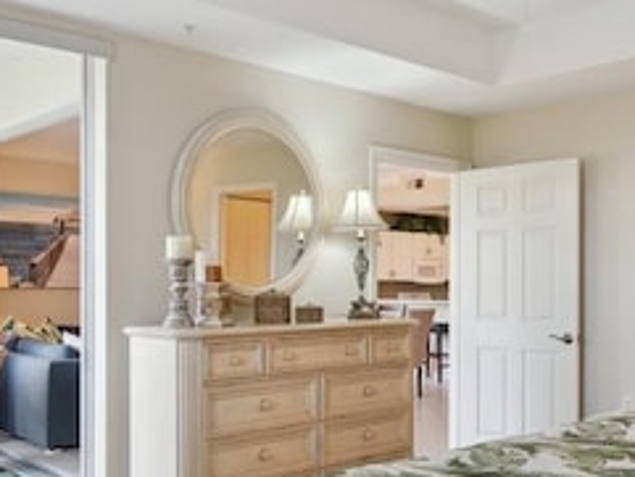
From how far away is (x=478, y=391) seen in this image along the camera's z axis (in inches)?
203

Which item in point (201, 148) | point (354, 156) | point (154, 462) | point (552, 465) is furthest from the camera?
point (354, 156)

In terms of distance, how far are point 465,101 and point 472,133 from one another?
1.87ft

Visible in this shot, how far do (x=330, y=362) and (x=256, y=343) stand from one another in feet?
1.53

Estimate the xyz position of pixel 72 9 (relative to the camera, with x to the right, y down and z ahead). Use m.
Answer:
(-1.06, -0.99, 3.47)

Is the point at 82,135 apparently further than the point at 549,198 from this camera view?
No

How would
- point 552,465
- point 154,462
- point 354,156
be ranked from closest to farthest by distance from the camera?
point 552,465 → point 154,462 → point 354,156

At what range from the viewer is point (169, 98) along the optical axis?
397 cm

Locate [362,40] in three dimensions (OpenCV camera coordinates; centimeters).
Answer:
(23, -98, 398)

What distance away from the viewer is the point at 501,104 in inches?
204

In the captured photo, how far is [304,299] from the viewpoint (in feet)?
15.1

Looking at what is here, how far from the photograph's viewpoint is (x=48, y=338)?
6019mm

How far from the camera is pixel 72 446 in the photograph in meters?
5.35

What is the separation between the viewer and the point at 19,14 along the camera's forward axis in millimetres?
3475

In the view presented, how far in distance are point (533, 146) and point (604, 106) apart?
0.54 m

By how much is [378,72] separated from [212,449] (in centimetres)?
227

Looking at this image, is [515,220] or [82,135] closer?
[82,135]

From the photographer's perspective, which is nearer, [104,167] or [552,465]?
[552,465]

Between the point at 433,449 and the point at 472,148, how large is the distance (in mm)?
2381

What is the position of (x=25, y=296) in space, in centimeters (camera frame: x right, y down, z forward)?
(-245, 50, 657)

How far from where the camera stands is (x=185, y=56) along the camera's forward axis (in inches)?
159

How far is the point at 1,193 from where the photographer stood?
636 centimetres

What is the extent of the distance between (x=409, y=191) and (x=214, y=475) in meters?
7.34
